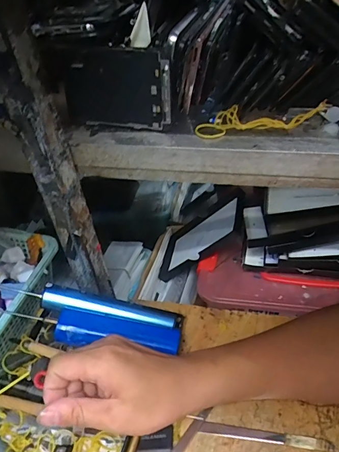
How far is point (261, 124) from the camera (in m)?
0.36
